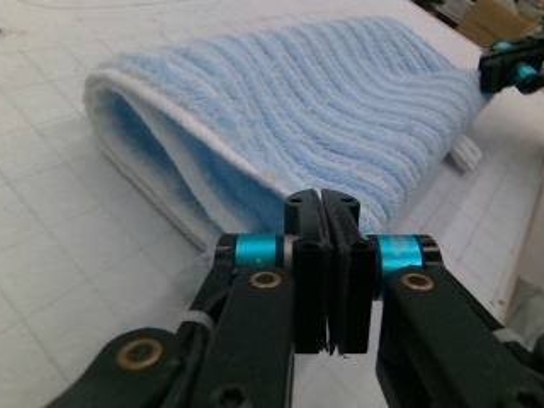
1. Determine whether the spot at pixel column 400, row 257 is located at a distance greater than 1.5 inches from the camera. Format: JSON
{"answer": true}
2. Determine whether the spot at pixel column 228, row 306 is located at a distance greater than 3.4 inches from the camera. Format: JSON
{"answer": false}
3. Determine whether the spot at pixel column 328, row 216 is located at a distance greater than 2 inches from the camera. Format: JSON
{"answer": true}
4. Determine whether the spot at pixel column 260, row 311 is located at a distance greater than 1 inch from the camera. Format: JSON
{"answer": true}
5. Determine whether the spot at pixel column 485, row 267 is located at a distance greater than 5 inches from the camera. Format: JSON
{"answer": true}
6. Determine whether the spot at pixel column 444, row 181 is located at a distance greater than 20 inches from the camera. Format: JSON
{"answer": false}
